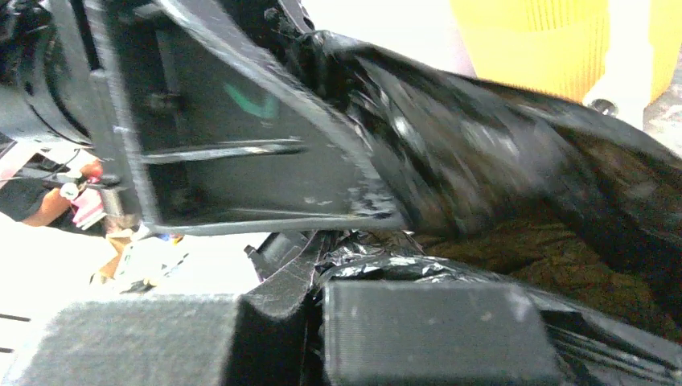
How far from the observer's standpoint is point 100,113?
10.2 cm

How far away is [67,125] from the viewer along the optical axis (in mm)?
137

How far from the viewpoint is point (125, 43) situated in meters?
0.093

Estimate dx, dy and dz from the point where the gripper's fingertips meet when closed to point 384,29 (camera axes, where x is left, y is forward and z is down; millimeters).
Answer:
(-71, 452, -299)

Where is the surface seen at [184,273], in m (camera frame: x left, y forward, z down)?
(0.356, 0.760, 0.178)

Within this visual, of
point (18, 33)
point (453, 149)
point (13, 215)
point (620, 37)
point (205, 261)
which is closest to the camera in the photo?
point (453, 149)

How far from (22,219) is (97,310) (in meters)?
1.599

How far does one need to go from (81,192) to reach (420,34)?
3.901ft

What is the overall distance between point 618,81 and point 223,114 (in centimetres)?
37.1

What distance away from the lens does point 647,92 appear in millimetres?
333

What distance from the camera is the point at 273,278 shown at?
89 mm

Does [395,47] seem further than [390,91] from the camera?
Yes

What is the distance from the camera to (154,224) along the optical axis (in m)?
0.104

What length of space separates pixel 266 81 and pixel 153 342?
70 millimetres

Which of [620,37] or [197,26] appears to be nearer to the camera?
[197,26]

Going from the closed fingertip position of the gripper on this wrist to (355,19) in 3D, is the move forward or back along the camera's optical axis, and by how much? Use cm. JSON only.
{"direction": "forward", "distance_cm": 43.2}

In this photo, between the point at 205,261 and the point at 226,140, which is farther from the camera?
the point at 205,261

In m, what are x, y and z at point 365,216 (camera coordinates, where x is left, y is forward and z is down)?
(-0.005, 0.095, 0.007)

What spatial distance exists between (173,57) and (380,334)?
10.1 cm

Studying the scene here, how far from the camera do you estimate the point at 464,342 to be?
0.030 meters

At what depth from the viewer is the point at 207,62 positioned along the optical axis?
0.318ft

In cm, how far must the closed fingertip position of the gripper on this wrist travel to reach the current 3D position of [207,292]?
62.2

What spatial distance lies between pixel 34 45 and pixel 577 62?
44.9 cm

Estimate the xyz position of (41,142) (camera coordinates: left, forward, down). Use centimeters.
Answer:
(14.2, 16.0, -2.3)

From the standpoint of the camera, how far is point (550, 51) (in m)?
0.378

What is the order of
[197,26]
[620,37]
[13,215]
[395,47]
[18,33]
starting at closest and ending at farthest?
[197,26] → [18,33] → [620,37] → [395,47] → [13,215]

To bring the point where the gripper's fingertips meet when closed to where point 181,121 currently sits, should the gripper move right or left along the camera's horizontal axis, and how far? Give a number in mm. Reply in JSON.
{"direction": "left", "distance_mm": 45}
